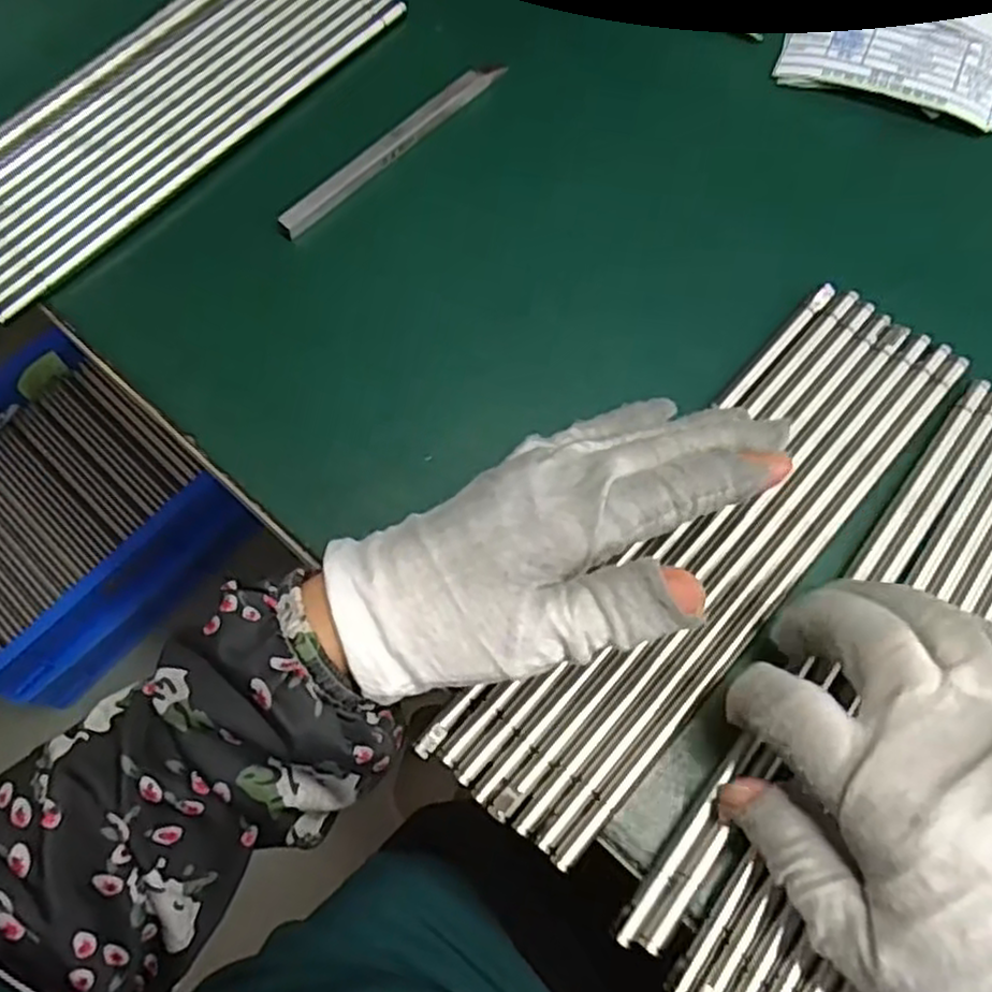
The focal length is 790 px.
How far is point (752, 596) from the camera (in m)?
0.276
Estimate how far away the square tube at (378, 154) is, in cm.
36.1
